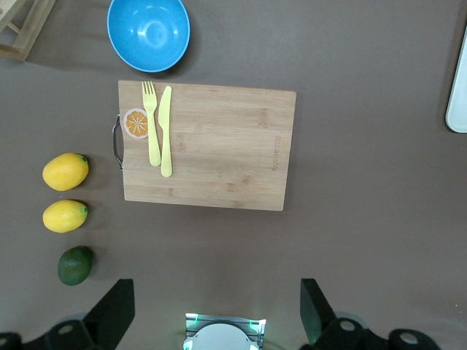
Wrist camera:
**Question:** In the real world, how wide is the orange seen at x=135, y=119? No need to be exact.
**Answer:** ~5 cm

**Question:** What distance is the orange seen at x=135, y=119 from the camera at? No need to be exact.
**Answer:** ~53 cm

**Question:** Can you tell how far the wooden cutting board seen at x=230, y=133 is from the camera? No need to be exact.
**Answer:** ~54 cm

